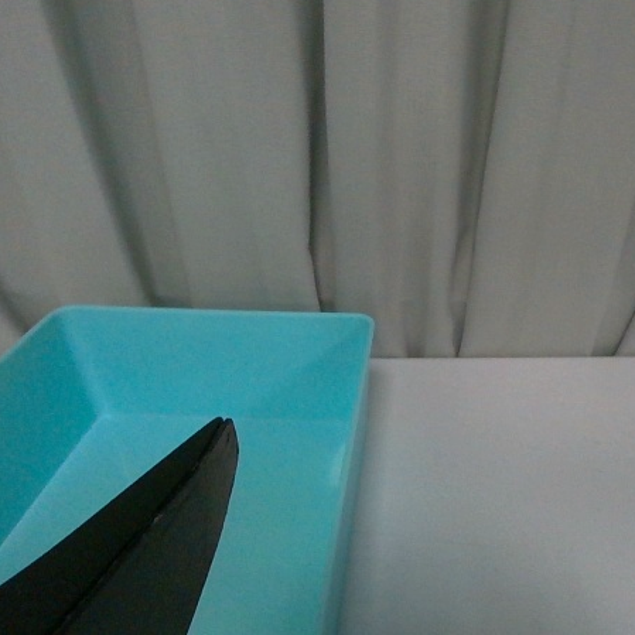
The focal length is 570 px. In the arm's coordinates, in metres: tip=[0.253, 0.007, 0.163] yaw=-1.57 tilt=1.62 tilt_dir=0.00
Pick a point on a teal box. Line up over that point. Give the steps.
Teal box: at (103, 388)
Spot straight below the gripper: below the image
Gap right in the image ≈ -0.249 m
Gap up in the image ≈ 0.299 m
Image right, in the arm's axes = (cos(yaw), sin(yaw)) = (cos(-1.57), sin(-1.57)) = (0.001, -1.000)
Image up, in the arm's axes = (-sin(yaw), cos(yaw)) = (1.000, 0.001)
Move = gap right × image right + gap up × image up = -0.249 × (0.001, -1.000) + 0.299 × (1.000, 0.001) = (0.299, 0.249) m
Goal = tip + move = (0.253, 0.007) + (0.299, 0.249) = (0.552, 0.256) m
Length of the move = √(0.299² + 0.249²) = 0.389 m
Lined up before moving (within 0.02 m)? 0.389 ≥ 0.02, so no
